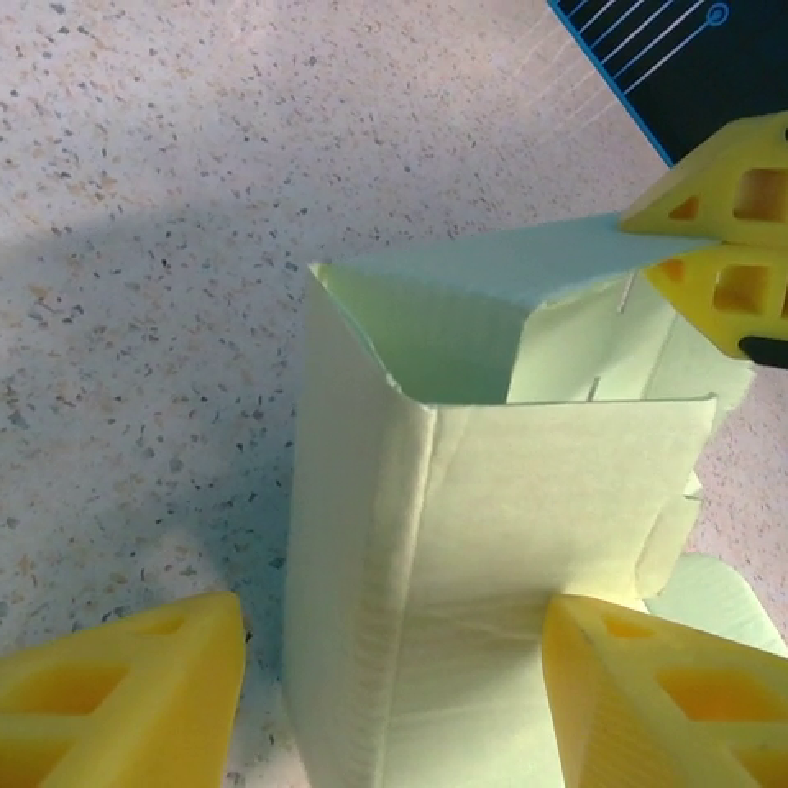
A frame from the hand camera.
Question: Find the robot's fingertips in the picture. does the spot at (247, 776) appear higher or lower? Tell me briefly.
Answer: The spot at (247, 776) is lower in the picture.

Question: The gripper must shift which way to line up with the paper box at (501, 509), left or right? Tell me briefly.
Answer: Looks like right.

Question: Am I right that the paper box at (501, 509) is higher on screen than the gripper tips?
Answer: Yes.

